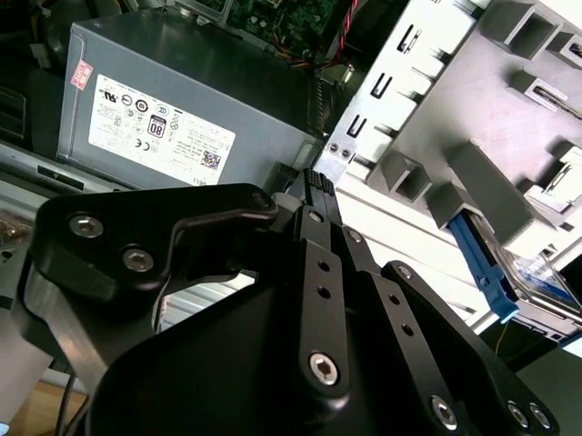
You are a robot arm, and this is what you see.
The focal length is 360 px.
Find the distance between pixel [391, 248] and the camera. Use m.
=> Approximately 0.438 m.
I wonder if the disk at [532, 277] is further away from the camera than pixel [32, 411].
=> no
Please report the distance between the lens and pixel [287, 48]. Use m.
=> About 0.300 m.
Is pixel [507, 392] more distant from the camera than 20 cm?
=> no
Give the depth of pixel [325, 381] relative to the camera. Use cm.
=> Around 6.2 cm.
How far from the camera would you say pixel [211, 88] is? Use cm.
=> 18.7 cm or so.
